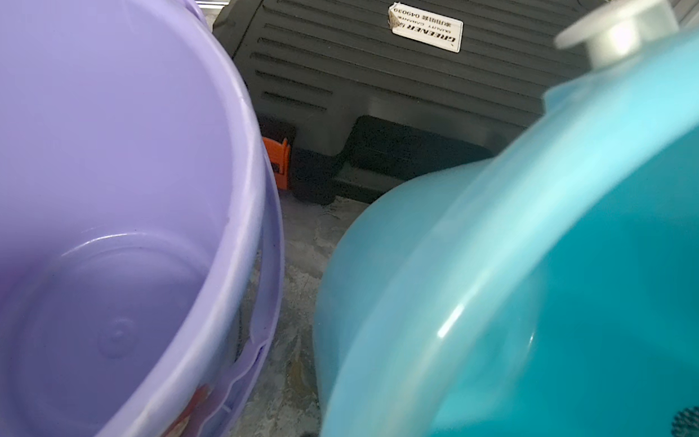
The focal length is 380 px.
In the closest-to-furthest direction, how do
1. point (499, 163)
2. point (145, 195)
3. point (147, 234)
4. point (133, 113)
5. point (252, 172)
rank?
point (499, 163), point (252, 172), point (133, 113), point (145, 195), point (147, 234)

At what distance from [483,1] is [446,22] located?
5.4 cm

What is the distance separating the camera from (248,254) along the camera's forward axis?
0.342 feet

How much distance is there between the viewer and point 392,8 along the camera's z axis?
33.7 centimetres

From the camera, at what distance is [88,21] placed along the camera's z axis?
16.2cm

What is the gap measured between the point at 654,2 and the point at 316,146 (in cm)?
21.7

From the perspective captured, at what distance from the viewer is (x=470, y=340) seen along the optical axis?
0.053 metres

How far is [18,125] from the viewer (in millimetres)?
194

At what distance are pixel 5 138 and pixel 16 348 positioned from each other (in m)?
0.124

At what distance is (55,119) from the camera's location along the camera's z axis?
197 millimetres

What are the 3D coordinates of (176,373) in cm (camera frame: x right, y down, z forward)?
(-4.1, 3.4, 8.7)

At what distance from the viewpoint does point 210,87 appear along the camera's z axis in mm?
141

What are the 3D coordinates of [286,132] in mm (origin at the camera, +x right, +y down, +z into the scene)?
(-44, -55, 268)

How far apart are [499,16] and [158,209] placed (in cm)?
33.0

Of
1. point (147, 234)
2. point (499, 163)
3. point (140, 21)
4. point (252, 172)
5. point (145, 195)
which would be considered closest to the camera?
point (499, 163)

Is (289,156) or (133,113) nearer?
(133,113)

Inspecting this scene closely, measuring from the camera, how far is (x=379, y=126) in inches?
11.34

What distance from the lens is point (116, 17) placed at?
0.518ft

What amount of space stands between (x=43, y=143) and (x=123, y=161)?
1.49 inches

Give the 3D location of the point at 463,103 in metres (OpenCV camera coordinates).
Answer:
(0.087, -0.082, 0.298)

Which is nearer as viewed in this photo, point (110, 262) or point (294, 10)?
point (110, 262)

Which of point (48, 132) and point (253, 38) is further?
point (253, 38)

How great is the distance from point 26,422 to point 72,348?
4.3cm
